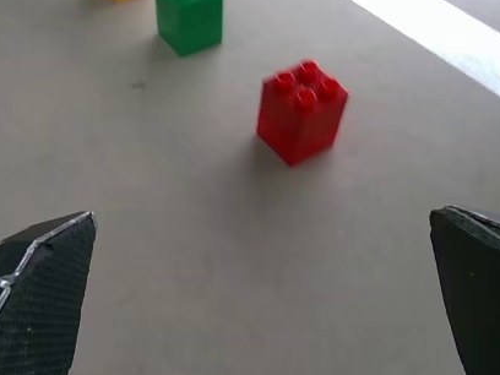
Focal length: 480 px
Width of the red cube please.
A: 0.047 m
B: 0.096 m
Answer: A
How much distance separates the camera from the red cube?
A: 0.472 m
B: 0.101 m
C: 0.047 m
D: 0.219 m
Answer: D
